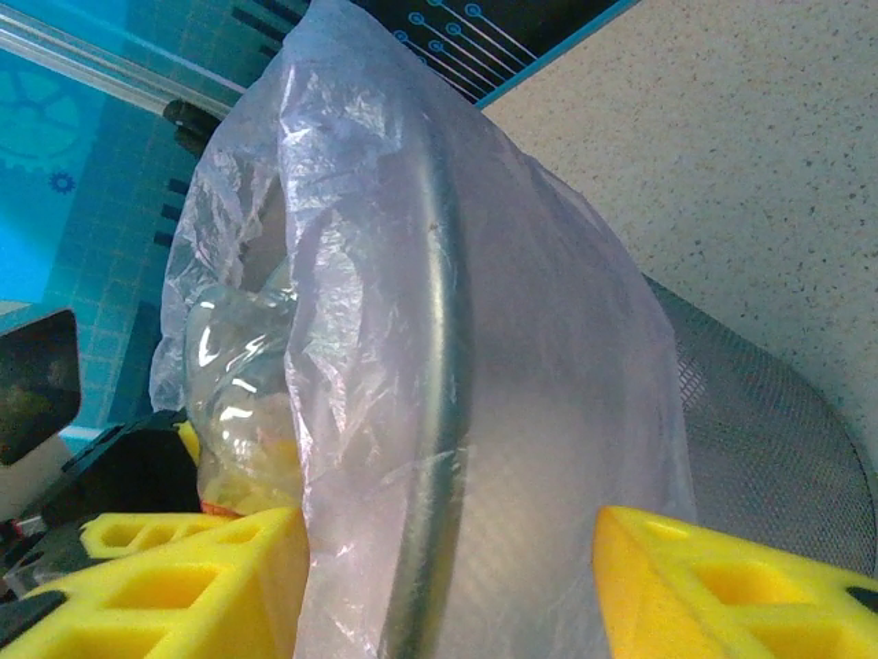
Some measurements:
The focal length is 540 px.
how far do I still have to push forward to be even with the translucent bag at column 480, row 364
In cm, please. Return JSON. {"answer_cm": 2.0}
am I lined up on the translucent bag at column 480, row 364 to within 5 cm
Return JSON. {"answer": true}
